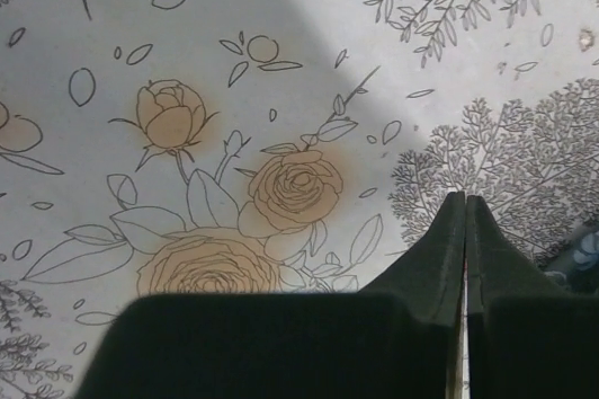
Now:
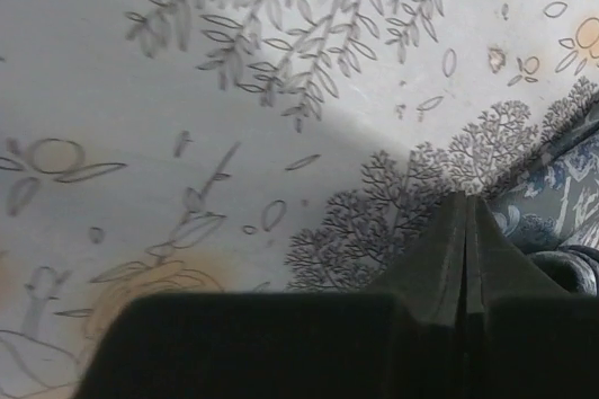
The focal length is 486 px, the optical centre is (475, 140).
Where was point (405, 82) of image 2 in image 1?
[509, 44]
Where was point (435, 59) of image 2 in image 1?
[536, 29]
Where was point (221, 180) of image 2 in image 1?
[360, 94]
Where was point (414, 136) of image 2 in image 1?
[509, 92]
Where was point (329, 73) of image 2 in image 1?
[453, 25]
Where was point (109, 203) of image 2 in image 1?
[286, 92]
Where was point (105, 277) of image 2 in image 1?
[270, 150]
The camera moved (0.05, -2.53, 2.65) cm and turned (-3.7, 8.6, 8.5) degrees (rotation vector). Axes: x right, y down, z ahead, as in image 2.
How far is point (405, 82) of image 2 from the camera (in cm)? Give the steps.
Match in image 1: (509, 44)
Lens distortion: small
Corrected for the turn = (509, 44) rotated by (3.7, -8.6, -8.5) degrees = (419, 12)
Parallax in y = 12 - 82 = -70 px
Pixels from centre = 12 - 140 = -128 px
Depth = (focal length * move down - pixels from centre * move ahead) / parallax = (486 * (-2.53) - (-128) * 2.65) / (-70) = (-1229.58 - (-339.2)) / (-70) = -890.38 / (-70) = 12.7 cm
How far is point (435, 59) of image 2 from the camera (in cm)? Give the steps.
Match in image 1: (536, 29)
Lens distortion: small
Corrected for the turn = (536, 29) rotated by (3.7, -8.6, -8.5) degrees = (444, -6)
Parallax in y = -6 - 59 = -65 px
Pixels from centre = -6 - 140 = -146 px
Depth = (focal length * move down - pixels from centre * move ahead) / parallax = (486 * (-2.53) - (-146) * 2.65) / (-65) = (-1229.58 - (-386.9)) / (-65) = -842.68 / (-65) = 13.0 cm
